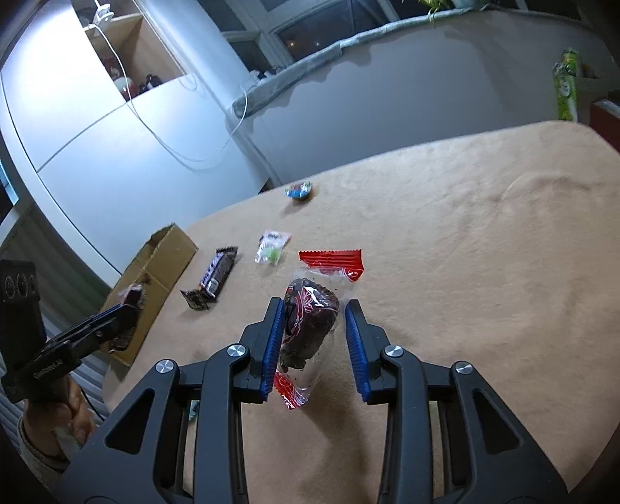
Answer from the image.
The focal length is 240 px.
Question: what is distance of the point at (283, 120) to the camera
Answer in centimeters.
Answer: 71.5 cm

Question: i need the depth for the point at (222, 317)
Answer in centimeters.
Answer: 23.1 cm

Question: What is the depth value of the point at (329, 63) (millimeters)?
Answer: 536 mm

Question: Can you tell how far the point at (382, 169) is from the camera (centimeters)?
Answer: 27.5 cm

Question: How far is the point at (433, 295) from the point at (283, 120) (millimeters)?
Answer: 750 mm

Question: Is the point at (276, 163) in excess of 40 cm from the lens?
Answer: Yep

